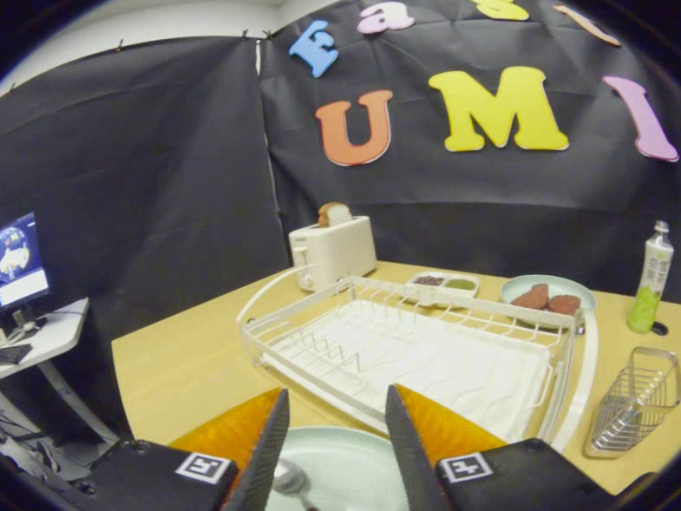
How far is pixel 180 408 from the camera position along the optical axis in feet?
0.879

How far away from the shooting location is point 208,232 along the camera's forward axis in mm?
952

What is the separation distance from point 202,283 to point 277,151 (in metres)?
0.677

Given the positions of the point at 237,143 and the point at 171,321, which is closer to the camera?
the point at 171,321

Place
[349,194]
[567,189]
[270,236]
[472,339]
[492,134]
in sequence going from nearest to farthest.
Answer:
[472,339], [567,189], [492,134], [349,194], [270,236]

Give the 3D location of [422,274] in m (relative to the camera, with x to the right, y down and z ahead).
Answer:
(0.205, 0.053, 0.684)

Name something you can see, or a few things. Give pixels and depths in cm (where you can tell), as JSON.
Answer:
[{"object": "spoon", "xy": [311, 504]}, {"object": "white toaster", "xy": [332, 252], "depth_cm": 60.6}, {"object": "wooden table", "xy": [185, 370], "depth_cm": 36.2}, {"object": "wire basket", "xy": [636, 400]}, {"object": "green bottle", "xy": [651, 278]}, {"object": "pale green plate", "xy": [349, 482], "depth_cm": 15.7}]

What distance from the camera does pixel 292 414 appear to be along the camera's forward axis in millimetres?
265

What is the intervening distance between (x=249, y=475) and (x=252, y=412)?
48 millimetres

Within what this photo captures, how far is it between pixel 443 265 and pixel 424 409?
2.503ft

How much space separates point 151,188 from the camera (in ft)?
2.541

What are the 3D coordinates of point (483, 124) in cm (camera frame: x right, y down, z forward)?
(38.9, -42.7, 61.4)

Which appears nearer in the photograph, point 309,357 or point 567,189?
point 309,357

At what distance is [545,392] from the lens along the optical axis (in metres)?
0.218

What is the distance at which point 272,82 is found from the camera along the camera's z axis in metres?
0.976

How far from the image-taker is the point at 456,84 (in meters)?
0.610

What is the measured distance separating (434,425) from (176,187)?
3.412 ft

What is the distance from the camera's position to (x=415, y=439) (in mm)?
80
